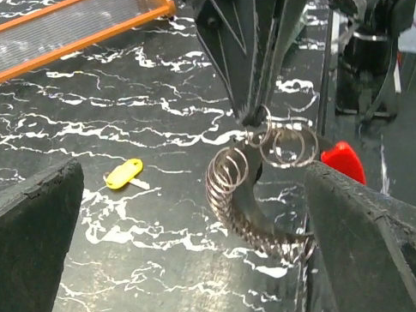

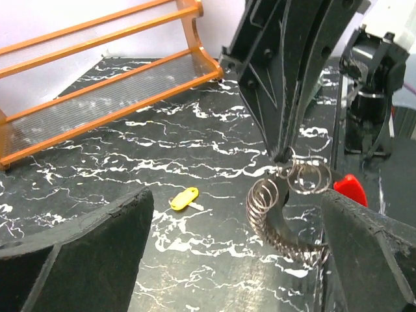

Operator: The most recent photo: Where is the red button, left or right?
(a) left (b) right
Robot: b
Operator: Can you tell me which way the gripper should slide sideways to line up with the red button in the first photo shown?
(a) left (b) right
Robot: b
